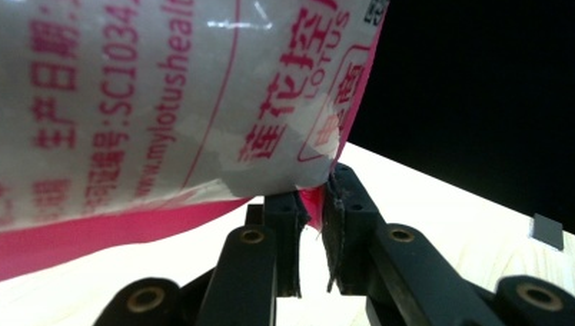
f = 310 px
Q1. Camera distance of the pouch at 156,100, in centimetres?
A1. Around 5.1 centimeters.

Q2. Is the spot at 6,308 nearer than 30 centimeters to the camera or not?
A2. Yes.

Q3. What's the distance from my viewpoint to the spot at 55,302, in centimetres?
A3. Around 14.8 centimeters.

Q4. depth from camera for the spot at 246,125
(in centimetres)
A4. Around 6.5 centimeters.

